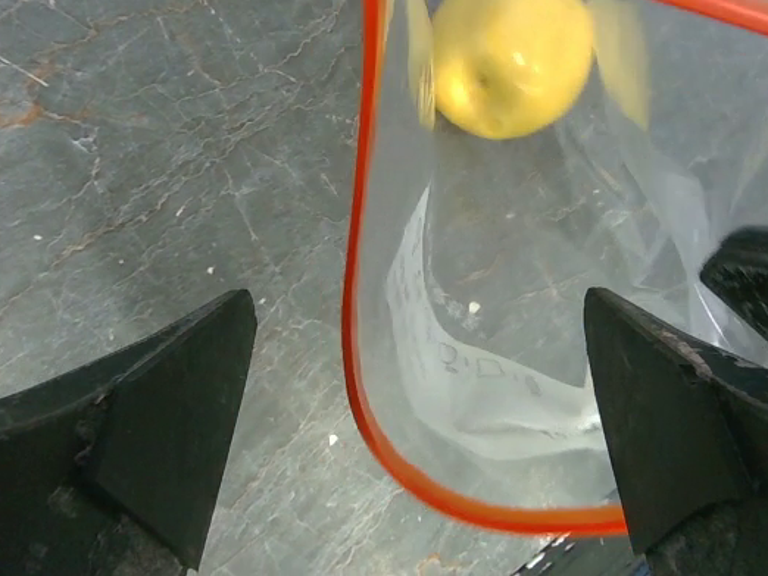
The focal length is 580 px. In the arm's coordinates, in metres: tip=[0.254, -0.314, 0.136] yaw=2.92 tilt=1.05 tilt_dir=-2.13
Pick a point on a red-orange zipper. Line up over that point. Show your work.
Red-orange zipper: pixel (349, 319)
Going straight down, the gripper lands at: (281, 290)
Offset right in the picture ≈ 0.033 m
Offset up in the picture ≈ -0.014 m
Picture right, in the arm's axes = (cos(yaw), sin(yaw)) = (cos(2.92), sin(2.92)) = (-0.976, 0.220)
Picture up, in the arm's axes = (-sin(yaw), cos(yaw)) = (-0.220, -0.976)
Move = offset right × picture right + offset up × picture up = 0.033 × (-0.976, 0.220) + (-0.014) × (-0.220, -0.976) = (-0.029, 0.021) m
Goal = tip + move = (0.254, -0.314) + (-0.029, 0.021) = (0.225, -0.293) m
Distance to move = √((-0.029)² + 0.021²) = 0.036 m
Lined up before the move (within 0.02 m)? 0.036 ≥ 0.02, so no
